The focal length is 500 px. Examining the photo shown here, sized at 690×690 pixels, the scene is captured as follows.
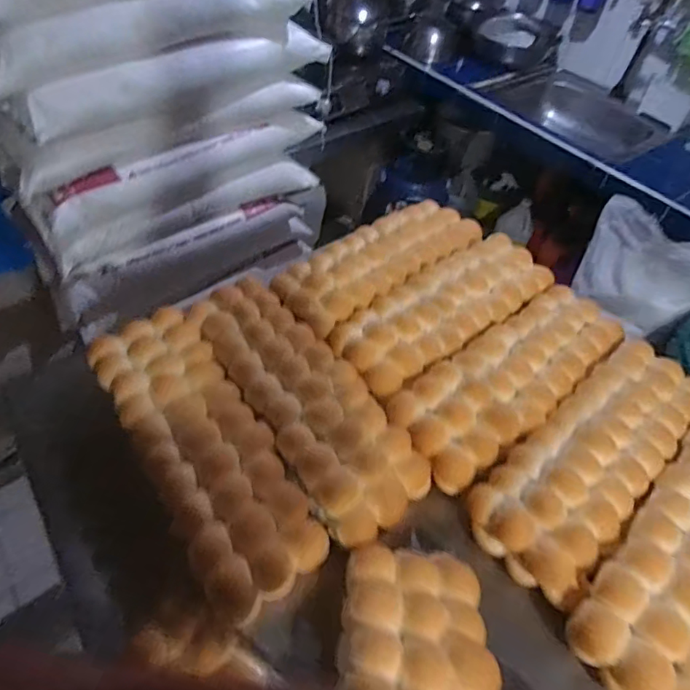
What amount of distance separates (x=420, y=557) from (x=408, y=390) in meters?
0.206

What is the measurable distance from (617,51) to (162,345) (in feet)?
6.799

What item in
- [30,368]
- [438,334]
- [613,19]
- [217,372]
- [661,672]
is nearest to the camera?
[661,672]

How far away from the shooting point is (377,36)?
1793mm

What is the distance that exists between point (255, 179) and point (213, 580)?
1077 mm

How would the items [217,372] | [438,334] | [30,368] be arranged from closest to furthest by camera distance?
[217,372], [438,334], [30,368]

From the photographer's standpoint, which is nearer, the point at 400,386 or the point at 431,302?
the point at 400,386

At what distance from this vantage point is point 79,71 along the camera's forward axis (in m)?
0.877

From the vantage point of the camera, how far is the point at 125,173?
1088 millimetres

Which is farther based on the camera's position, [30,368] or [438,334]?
[30,368]

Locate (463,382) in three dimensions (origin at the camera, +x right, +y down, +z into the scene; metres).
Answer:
(0.161, 0.048, 0.708)

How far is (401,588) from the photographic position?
0.549 m

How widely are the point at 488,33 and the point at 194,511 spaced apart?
88.06 inches

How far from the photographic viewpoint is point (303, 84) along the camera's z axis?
4.123 ft

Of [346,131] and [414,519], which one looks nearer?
[414,519]

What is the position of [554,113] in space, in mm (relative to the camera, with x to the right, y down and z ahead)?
(835, -930, 1948)

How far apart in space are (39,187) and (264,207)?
60.9cm

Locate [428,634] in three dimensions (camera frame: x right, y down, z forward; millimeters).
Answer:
(79, 275, 524)

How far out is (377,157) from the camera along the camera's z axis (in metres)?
2.055

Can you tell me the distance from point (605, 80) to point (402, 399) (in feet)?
6.272

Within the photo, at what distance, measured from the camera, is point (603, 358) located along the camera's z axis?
77.2 cm

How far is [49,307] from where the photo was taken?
3.932ft

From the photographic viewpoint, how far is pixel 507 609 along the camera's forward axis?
27.13 inches
